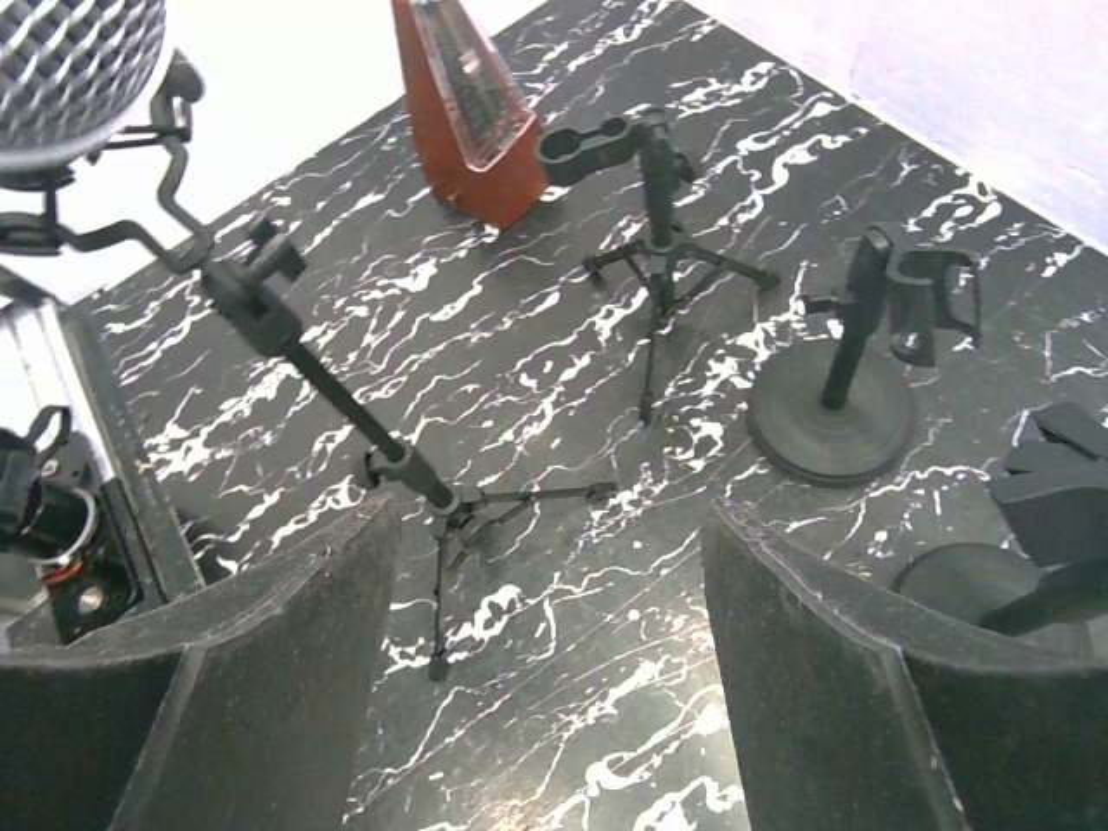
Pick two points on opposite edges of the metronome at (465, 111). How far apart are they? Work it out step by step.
Physical size ≈ 9.9 cm
Endpoints: (410, 122), (522, 100)
Apparent size = √((522 - 410)² + (122 - 100)²) = 114 px
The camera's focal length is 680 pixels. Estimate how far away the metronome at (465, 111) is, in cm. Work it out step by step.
Distance = focal length × physical size / apparent size = 680 × 9.9 / 114 = 59.1 cm
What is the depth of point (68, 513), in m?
0.55
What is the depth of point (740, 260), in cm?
56.8
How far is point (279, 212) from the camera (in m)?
0.71
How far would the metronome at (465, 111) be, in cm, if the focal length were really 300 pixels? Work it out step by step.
Distance = focal length × physical size / apparent size = 300 × 9.9 / 114 = 26.1 cm
